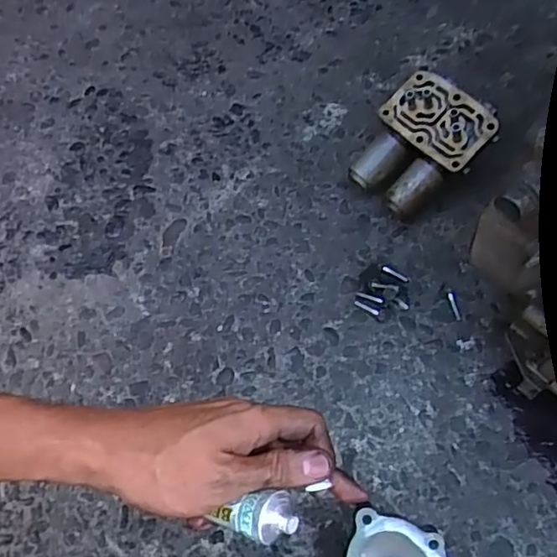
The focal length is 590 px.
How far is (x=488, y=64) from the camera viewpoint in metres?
0.703

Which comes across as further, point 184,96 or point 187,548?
point 184,96

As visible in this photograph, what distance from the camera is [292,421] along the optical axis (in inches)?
14.11

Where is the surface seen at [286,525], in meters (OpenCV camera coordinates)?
(0.004, 0.136, 0.327)

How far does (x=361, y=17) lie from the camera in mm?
747

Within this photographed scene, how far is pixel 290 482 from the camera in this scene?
0.339m

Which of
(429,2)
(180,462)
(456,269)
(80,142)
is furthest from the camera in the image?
(429,2)

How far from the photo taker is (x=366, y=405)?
1.658ft

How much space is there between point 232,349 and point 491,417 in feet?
0.748

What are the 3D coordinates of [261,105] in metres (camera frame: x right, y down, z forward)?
(-0.020, -0.198, 0.680)

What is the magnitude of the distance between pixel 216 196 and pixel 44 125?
22.0 centimetres

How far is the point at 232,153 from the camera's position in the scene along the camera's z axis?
641 millimetres

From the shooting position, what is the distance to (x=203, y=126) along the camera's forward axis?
0.665 m

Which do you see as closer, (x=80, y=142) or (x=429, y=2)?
(x=80, y=142)

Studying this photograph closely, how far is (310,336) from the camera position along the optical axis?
1.763 ft

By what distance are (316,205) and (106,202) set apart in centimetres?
21.7

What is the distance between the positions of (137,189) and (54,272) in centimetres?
12.1

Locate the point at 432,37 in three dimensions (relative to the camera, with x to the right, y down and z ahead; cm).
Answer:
(18.8, -29.5, 72.7)

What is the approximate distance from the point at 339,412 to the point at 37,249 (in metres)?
0.336

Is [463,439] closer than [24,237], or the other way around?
[463,439]

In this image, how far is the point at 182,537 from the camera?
460 millimetres

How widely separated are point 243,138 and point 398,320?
26.7 centimetres

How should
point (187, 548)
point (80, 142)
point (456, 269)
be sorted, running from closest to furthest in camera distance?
point (187, 548), point (456, 269), point (80, 142)
